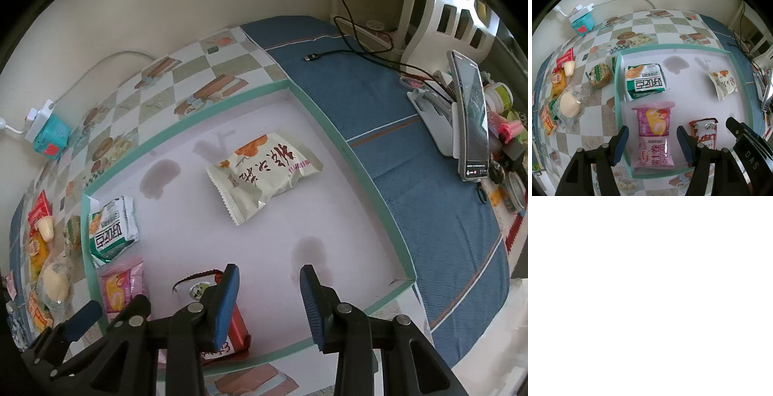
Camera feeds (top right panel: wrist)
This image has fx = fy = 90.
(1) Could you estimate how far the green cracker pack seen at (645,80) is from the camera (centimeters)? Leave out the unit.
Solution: 13.8
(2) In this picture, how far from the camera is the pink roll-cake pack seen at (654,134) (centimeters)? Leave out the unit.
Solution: 11.3
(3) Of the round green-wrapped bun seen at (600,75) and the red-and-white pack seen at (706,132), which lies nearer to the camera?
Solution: red-and-white pack
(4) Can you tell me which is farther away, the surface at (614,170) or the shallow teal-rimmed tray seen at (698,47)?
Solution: shallow teal-rimmed tray seen at (698,47)
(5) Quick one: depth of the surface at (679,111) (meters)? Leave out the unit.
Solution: 0.155
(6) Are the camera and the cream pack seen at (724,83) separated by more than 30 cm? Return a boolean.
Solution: False
